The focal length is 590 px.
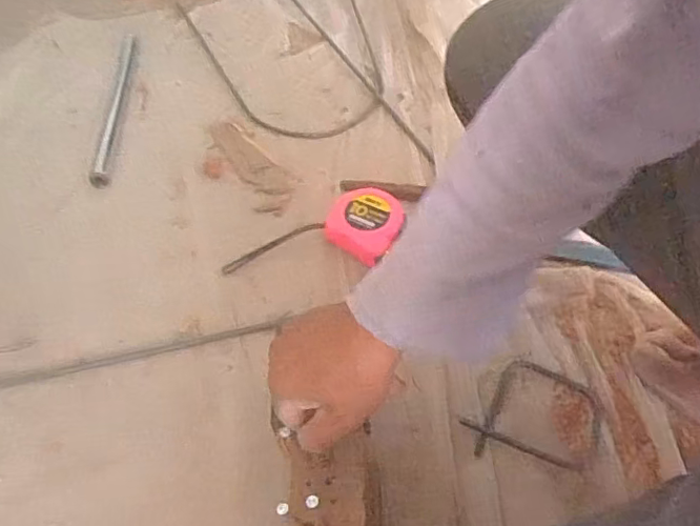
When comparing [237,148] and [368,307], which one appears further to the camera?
[237,148]

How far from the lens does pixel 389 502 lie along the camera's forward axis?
0.510 m

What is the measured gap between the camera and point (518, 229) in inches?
13.28

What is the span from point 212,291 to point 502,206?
41.3 centimetres

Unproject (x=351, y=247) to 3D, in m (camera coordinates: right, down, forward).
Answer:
(0.002, -0.018, 0.675)

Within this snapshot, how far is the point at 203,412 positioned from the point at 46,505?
0.150 metres

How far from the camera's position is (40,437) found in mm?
546

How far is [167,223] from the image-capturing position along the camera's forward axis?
28.36 inches

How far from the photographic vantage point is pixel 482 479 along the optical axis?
1.723 feet

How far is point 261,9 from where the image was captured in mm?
998

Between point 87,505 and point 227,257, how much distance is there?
0.294 metres

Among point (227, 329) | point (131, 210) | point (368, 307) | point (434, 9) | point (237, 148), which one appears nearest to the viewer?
point (368, 307)

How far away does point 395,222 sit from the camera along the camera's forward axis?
676 millimetres

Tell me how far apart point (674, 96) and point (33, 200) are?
722 mm

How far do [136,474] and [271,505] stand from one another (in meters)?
0.126

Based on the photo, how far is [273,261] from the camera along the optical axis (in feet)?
2.227

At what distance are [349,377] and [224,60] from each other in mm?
709

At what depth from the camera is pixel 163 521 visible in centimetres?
51.2

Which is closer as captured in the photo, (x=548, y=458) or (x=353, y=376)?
(x=353, y=376)

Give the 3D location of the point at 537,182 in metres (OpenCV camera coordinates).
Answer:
(0.101, -0.043, 0.318)

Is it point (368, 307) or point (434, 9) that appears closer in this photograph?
point (368, 307)

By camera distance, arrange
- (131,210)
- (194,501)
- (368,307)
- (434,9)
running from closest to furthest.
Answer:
(368,307) < (194,501) < (131,210) < (434,9)

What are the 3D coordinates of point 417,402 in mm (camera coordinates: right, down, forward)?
(65, 134, 566)
